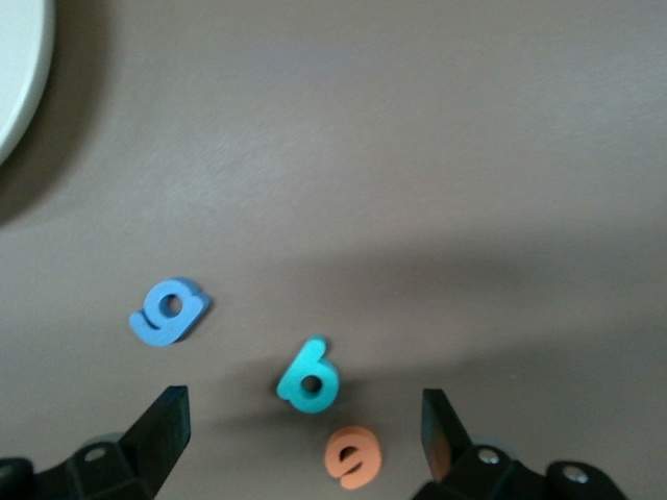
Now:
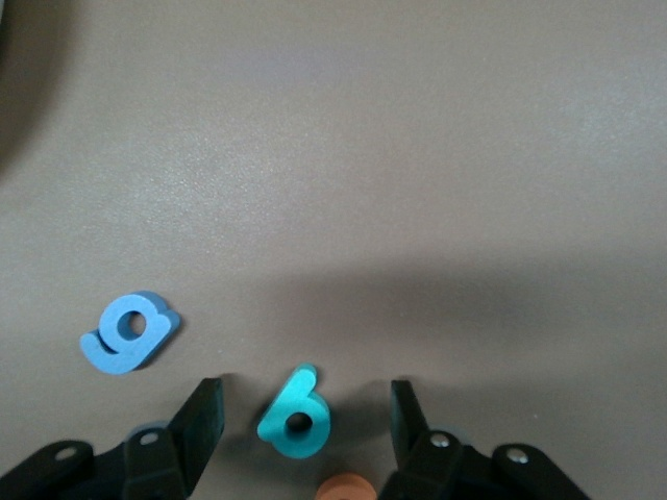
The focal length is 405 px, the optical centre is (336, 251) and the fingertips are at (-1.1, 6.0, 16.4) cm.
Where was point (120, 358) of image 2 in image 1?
[162, 333]
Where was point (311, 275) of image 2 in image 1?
[318, 261]
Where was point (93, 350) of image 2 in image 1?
[140, 327]
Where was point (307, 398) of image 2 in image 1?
[318, 364]
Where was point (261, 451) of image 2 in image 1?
[280, 407]
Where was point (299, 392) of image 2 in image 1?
[311, 358]
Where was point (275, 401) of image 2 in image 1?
[291, 366]
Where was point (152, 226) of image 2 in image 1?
[183, 222]
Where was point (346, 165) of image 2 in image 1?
[347, 163]
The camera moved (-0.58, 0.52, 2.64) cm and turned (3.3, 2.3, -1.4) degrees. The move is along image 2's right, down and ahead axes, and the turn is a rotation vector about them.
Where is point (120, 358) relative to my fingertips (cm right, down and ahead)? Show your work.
Match in image 1: (162, 333)
Lens distortion: small
Corrected for the turn = (162, 333) rotated by (-3.3, -2.3, 1.4) degrees = (138, 355)
Parallax in x = 138 - 120 = 18 px
Pixels from centre = 138 - 336 = -198 px
Depth = (focal length * move right - pixels from centre * move ahead) / parallax = (405 * (-0.58) - (-198) * 2.64) / 18 = (-234.9 - (-522.72)) / 18 = 287.82 / 18 = 16.0 cm
Right of the camera = (x - centre x) * depth / focal length = (120 - 336) * 16.0 / 405 = -8.5 cm
Down from the camera = (y - centre y) * depth / focal length = (358 - 251) * 16.0 / 405 = 4.2 cm
From the fingertips = (right, down, depth) - fingertips = (-8.5, 4.2, 16.0) - (-1.1, 6.0, 16.4) = (-7.4, -1.8, -0.4) cm
Would closing now pinch that exact spot? no
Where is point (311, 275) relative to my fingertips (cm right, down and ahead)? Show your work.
Match in image 1: (318, 261)
Lens distortion: small, but the shift is too small to rely on once the turn is undone
Depth ≈ 15.9 cm
Right of the camera = (x - centre x) * depth / focal length = (311 - 336) * 15.9 / 405 = -1.0 cm
Down from the camera = (y - centre y) * depth / focal length = (275 - 251) * 15.9 / 405 = 0.9 cm
From the fingertips = (right, down, depth) - fingertips = (-1.0, 0.9, 15.9) - (-1.1, 6.0, 16.4) = (0.1, -5.1, -0.5) cm
Would closing now pinch that exact spot? no
